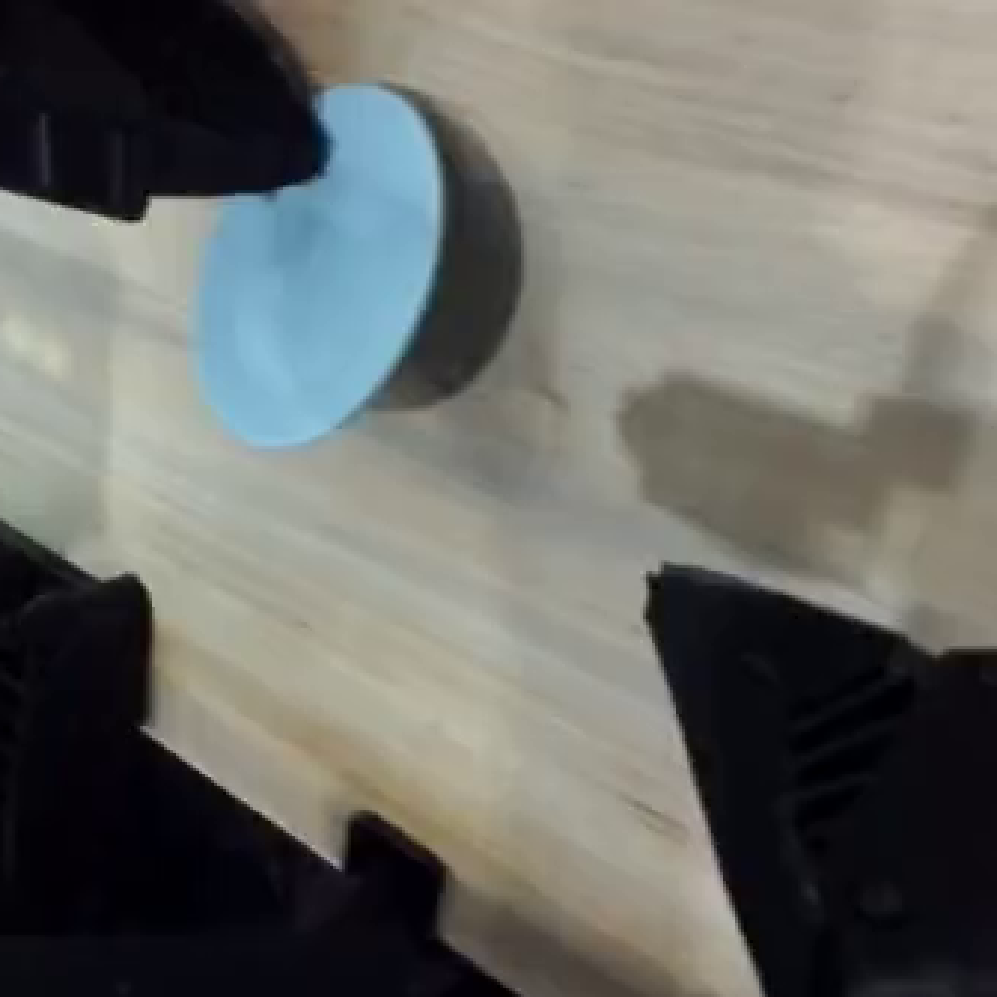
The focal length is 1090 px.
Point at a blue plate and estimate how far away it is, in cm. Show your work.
Location: (322, 254)
Endpoints: (252, 445), (389, 89)
Apparent size = √((389 − 252)² + (445 − 89)²) = 381 px
Physical size ≈ 11.5 cm
Distance = focal length × physical size / apparent size = 1090 × 11.5 / 381 = 32.9 cm
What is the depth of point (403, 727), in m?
0.418
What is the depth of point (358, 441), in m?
0.386
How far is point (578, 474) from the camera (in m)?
0.334
